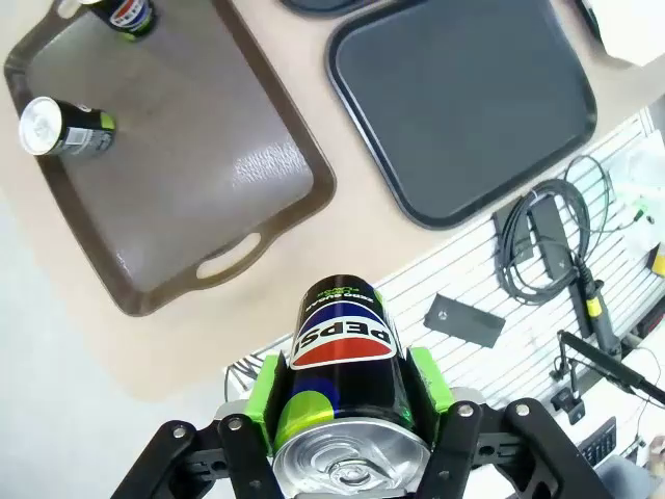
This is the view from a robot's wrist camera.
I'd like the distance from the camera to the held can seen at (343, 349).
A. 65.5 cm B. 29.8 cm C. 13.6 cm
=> C.
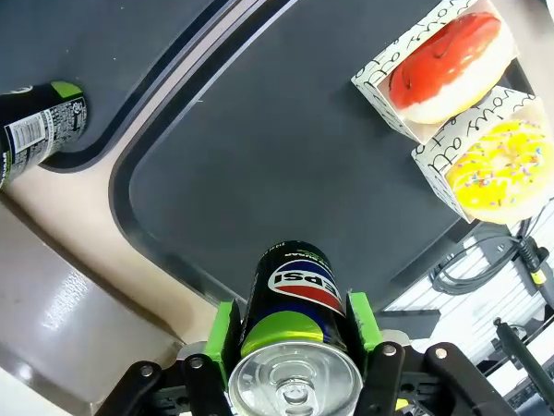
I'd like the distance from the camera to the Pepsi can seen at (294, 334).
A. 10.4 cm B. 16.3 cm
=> A.
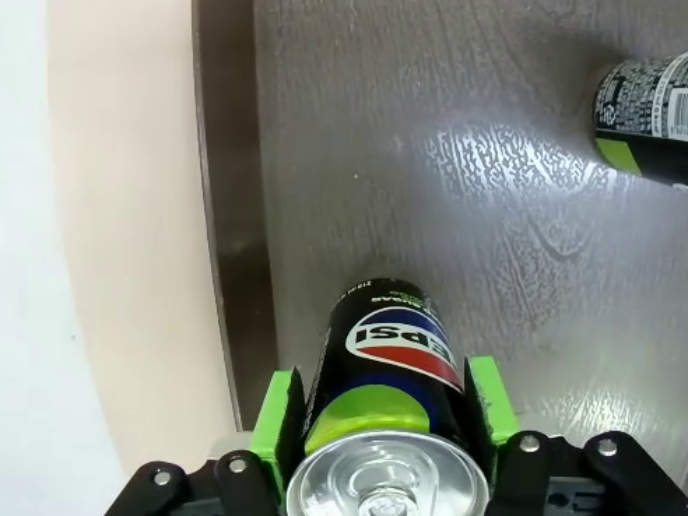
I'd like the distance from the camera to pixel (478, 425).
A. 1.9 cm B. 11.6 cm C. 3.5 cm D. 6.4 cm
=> B.
